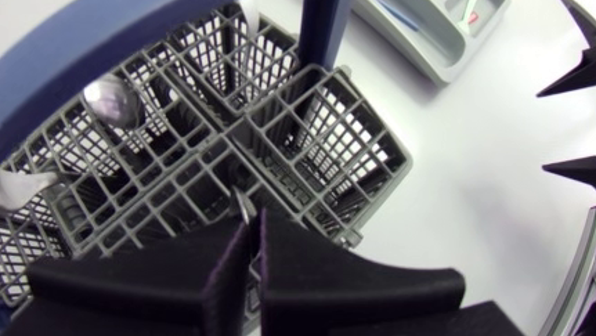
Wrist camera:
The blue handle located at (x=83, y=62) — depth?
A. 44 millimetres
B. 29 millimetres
A
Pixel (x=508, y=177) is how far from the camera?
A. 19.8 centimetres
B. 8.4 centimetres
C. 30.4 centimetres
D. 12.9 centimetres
C
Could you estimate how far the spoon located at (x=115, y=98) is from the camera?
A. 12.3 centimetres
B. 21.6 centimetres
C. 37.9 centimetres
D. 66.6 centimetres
A
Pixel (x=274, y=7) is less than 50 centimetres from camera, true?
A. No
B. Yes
B
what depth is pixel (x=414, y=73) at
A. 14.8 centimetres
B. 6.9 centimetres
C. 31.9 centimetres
C
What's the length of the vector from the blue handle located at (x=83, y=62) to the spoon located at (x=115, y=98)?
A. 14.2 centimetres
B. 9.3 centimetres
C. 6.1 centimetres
B
